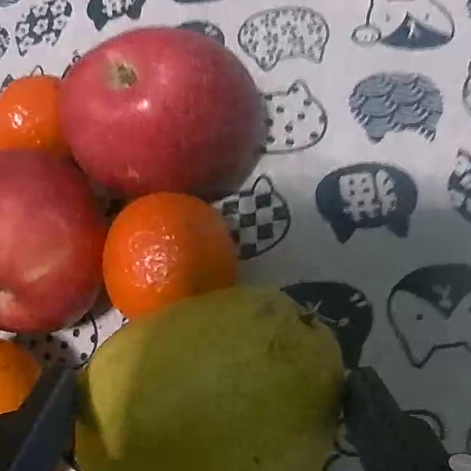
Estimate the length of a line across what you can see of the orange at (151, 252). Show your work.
Physical span ≈ 4.2 cm
Edges: (103, 268), (227, 228)
Apparent span = √((227 − 103)² + (268 − 228)²) = 130 px
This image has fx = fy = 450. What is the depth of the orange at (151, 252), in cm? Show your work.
Depth = focal length × physical span ÷ apparent span = 450 × 4.2 ÷ 130 = 14.5 cm
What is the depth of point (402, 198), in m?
0.16
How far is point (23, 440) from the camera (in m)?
0.08
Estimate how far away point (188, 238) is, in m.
0.14
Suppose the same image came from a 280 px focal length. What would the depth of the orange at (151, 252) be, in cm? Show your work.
Depth = focal length × physical span ÷ apparent span = 280 × 4.2 ÷ 130 = 9.0 cm
